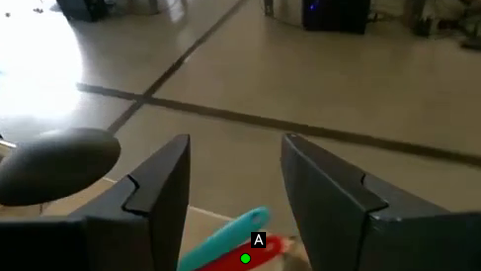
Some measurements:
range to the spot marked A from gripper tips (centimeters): 15
